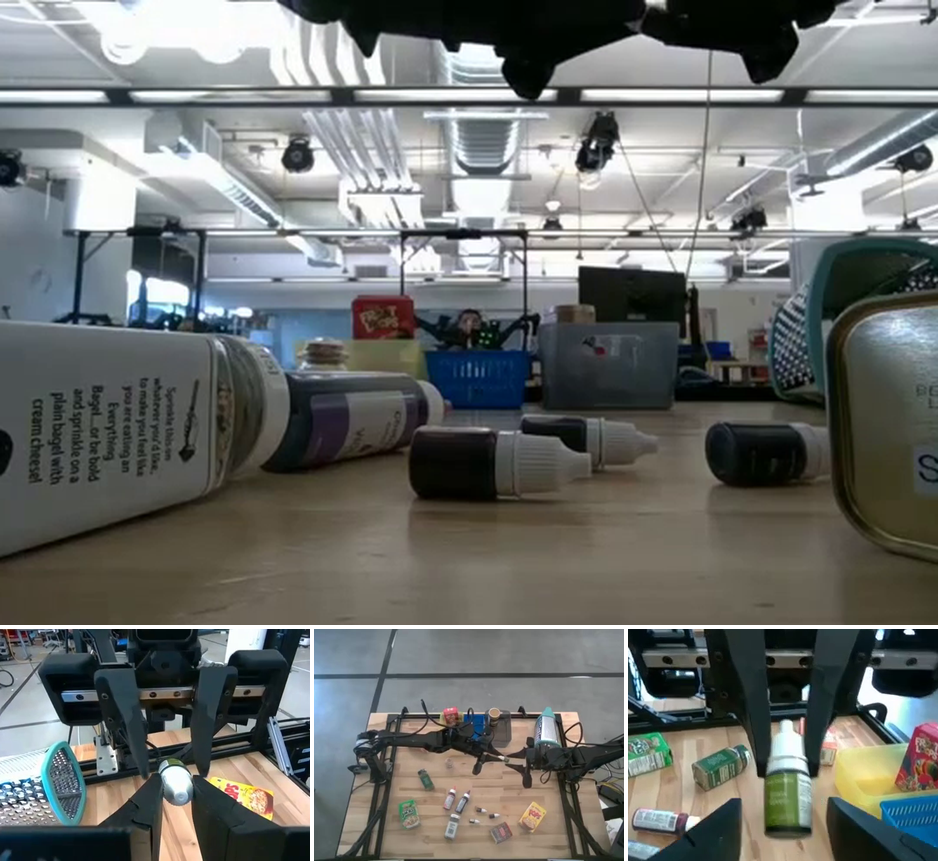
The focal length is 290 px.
- vertical fingertip jog to the green bottle near x=788, y=797 in wrist frame: up 0.4 inches
